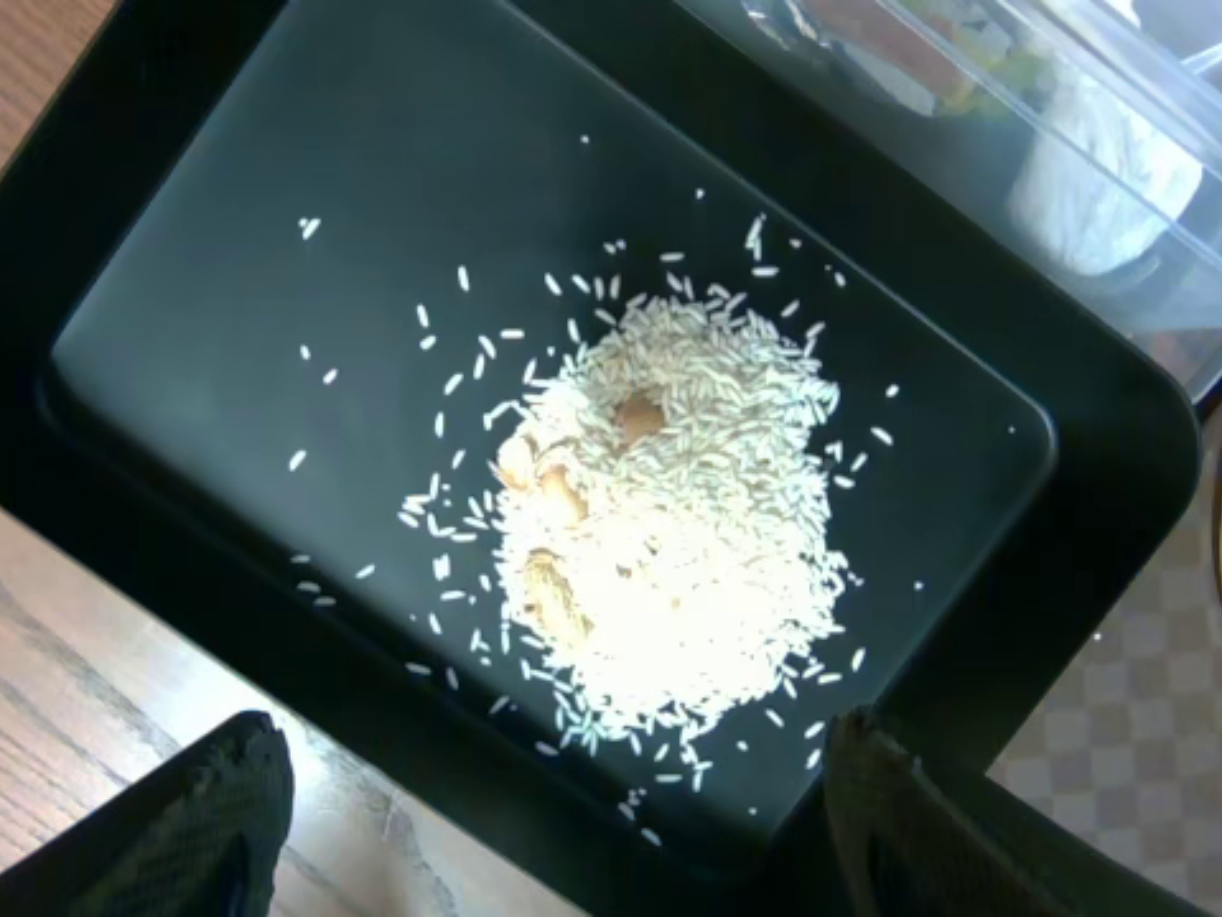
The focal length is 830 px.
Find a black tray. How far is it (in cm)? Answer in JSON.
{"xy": [400, 126], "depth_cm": 22.3}
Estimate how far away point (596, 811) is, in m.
0.23
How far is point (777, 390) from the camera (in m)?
0.23
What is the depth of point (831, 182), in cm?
20.7
